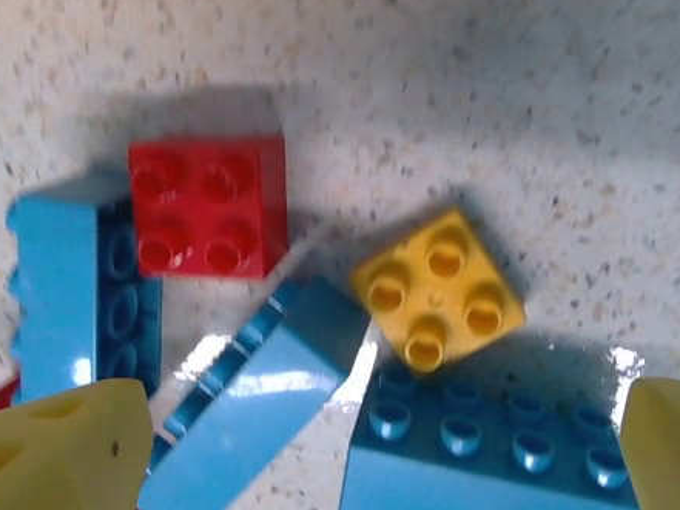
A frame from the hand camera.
Teleop here, how wide is the yellow four-stud brick near <437, 288> so I can set the jaws, in centimeters? Number only.
3.2
Please tell me the depth of the red four-stud brick near <207, 207> as seen from the camera. Report lengths in centimeters. Number only.
13.6
What distance separates the yellow four-stud brick near <437, 288> from the camera, in centimeters? Number only.
14.3
So how far away from us is the blue eight-stud brick near <497, 456> in this picture, in centimeters? Number only.
13.4
I'd like to know the distance between the blue eight-stud brick near <497, 456> and the red four-stud brick near <207, 207>. Report lengths in centimeters. Number only.
8.6
